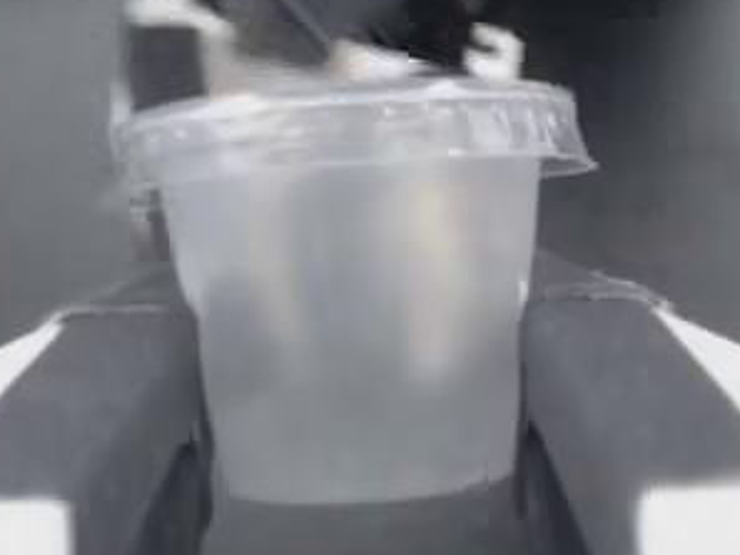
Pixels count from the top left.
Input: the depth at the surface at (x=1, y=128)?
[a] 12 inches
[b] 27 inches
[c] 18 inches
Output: c
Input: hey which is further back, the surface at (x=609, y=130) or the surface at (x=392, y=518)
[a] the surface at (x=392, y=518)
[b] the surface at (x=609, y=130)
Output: b
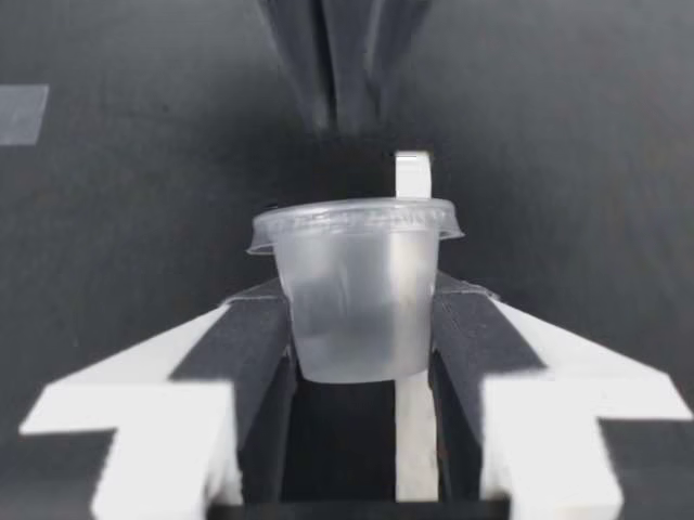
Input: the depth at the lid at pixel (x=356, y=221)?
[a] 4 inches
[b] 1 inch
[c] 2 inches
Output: a
